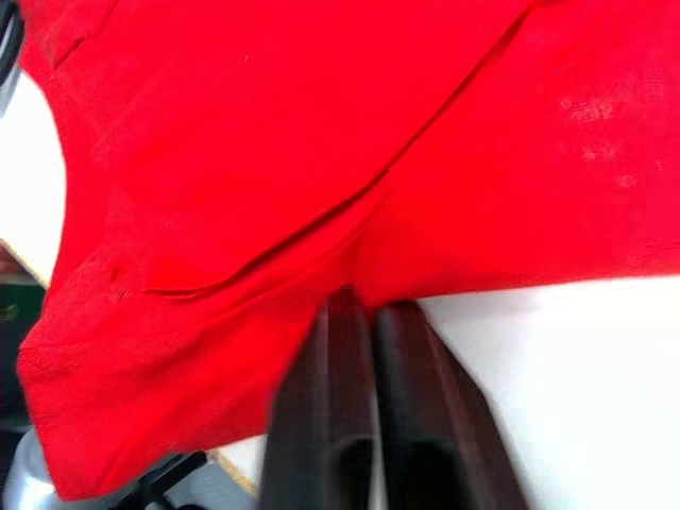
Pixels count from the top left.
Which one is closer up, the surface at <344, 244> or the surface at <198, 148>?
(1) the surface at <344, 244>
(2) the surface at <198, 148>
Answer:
1
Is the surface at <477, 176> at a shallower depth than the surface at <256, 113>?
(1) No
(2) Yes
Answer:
2
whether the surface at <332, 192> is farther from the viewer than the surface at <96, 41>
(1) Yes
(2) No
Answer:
2
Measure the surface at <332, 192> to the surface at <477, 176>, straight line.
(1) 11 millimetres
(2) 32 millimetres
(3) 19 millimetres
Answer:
2
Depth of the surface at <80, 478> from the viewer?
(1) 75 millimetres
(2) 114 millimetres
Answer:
2
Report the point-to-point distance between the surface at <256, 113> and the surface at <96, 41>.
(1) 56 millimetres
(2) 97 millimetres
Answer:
2
